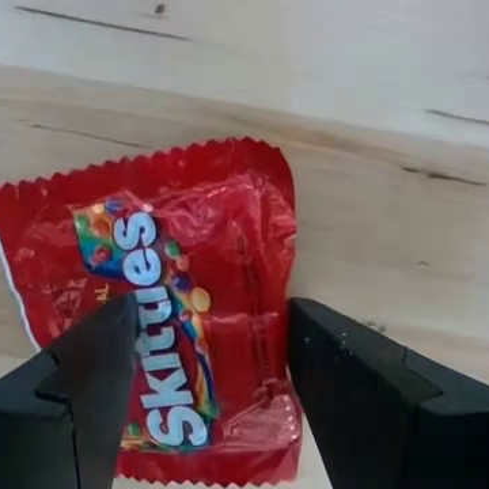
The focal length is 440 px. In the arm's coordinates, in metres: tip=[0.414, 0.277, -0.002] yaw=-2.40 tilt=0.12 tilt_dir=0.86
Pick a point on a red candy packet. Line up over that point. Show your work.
Red candy packet: pixel (196, 231)
Spot straight below the gripper: (222, 318)
Error right in the picture ≈ -0.007 m
Error up in the picture ≈ 0.025 m
Picture right, in the arm's axes = (cos(yaw), sin(yaw)) = (cos(-2.40), sin(-2.40)) = (-0.737, -0.675)
Picture up, in the arm's axes = (-sin(yaw), cos(yaw)) = (0.675, -0.737)
Move = error right × picture right + error up × picture up = -0.007 × (-0.737, -0.675) + 0.025 × (0.675, -0.737) = (0.022, -0.014) m
Goal = tip + move = (0.414, 0.277) + (0.022, -0.014) = (0.436, 0.263) m
Distance to move = √(0.022² + (-0.014)²) = 0.026 m
Lined up to begin with (within 0.02 m)? 0.026 ≥ 0.02, so no
